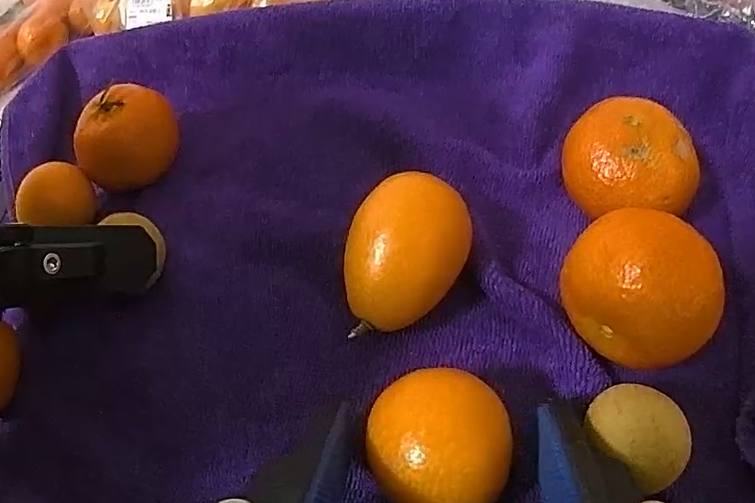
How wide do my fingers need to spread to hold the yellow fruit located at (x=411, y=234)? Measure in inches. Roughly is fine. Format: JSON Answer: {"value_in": 1}
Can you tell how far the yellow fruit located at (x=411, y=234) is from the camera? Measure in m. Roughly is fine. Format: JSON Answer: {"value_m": 0.13}
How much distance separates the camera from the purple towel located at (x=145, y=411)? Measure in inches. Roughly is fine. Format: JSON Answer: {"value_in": 5}
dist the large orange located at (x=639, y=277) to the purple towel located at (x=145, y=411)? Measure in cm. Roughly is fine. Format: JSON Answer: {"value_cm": 14}
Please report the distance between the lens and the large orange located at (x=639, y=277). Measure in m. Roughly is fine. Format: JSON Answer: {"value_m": 0.11}
